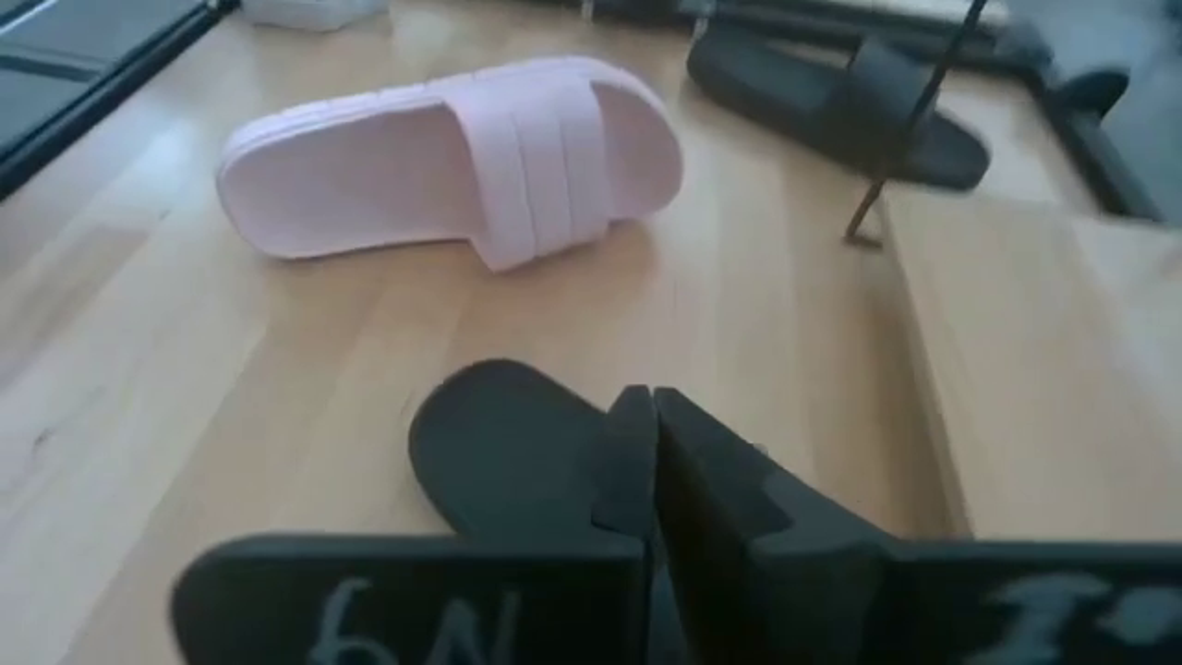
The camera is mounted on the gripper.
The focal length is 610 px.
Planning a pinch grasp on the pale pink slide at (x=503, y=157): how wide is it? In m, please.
approximately 0.091 m
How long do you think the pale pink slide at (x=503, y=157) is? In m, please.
approximately 0.234 m
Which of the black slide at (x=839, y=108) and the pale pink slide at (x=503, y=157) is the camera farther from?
the black slide
